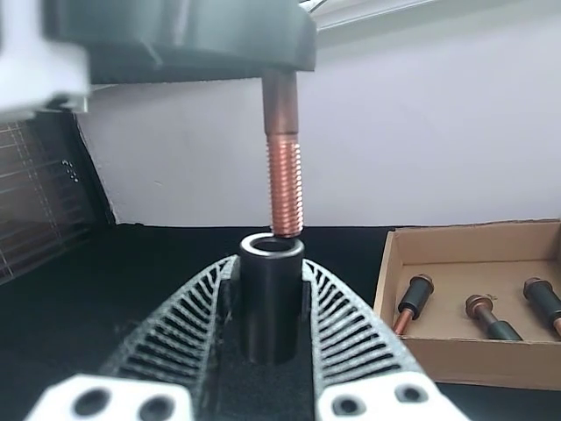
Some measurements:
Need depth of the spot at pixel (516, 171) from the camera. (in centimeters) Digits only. 40.5
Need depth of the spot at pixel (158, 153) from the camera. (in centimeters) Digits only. 63.4
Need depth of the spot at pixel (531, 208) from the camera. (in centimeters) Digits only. 41.1
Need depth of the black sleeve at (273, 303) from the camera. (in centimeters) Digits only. 12.2
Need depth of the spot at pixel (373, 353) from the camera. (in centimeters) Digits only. 8.9
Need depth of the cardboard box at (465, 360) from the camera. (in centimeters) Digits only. 25.4
